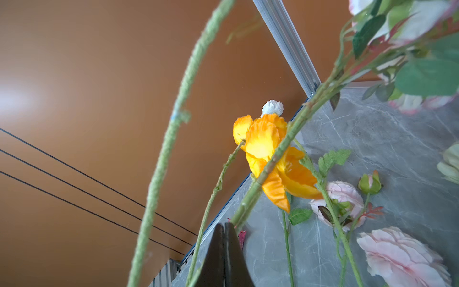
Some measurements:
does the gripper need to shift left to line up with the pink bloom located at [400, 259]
no
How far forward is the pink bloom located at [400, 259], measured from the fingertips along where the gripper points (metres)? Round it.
0.04 m.
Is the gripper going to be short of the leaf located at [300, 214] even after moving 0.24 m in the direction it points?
no
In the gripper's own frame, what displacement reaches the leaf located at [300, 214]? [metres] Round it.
Go 0.15 m right, 0.17 m down and 0.15 m forward.
